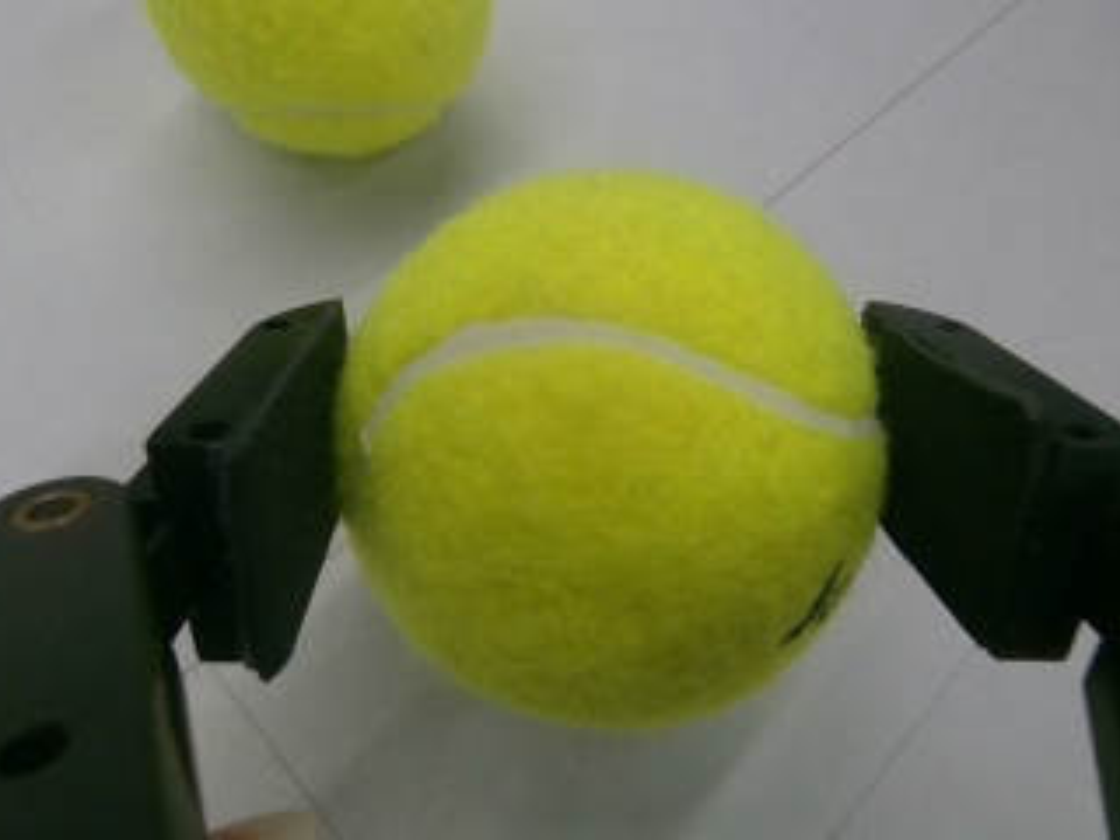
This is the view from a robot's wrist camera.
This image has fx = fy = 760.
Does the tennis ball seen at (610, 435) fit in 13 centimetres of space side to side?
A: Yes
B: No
A: Yes
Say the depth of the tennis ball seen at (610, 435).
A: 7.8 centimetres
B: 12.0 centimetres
A: 7.8 centimetres
